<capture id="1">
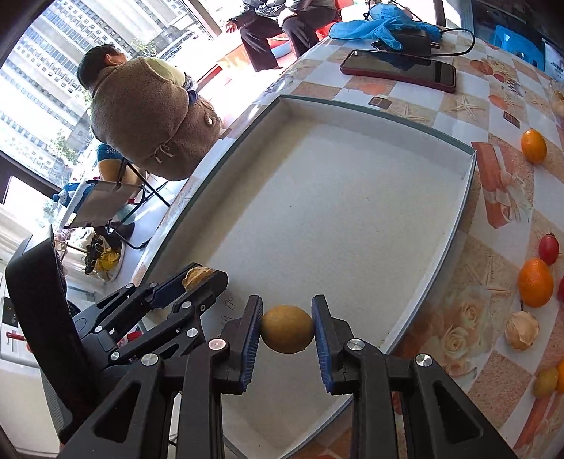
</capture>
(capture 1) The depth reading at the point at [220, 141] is 27.7cm.
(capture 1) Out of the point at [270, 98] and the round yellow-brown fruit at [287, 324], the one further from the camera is the point at [270, 98].
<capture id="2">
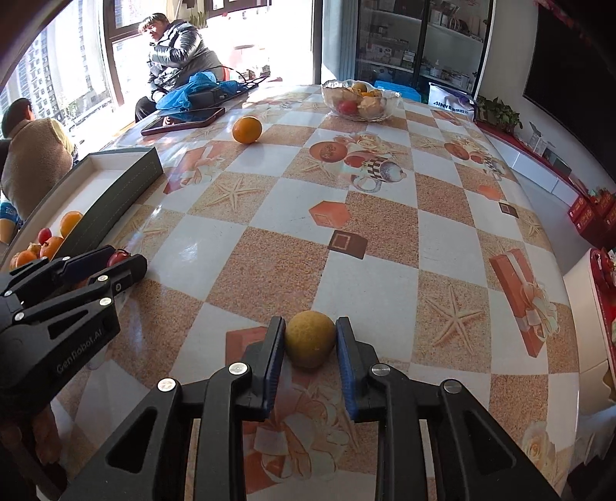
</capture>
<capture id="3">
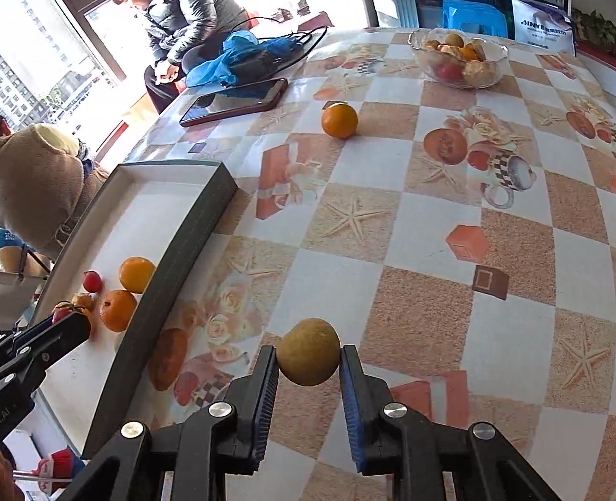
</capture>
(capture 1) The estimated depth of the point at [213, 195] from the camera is 22.4cm.
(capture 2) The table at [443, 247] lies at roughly 16.3cm from the camera.
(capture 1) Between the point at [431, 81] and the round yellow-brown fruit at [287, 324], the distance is 30.2cm.
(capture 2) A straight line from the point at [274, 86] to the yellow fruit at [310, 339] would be 58.2cm long.
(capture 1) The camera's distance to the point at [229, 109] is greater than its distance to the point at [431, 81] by 117.0cm.
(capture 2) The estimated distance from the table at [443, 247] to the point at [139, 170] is 29.1cm.
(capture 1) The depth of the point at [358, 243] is 16.2cm.
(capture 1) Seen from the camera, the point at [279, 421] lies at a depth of 12.8cm.
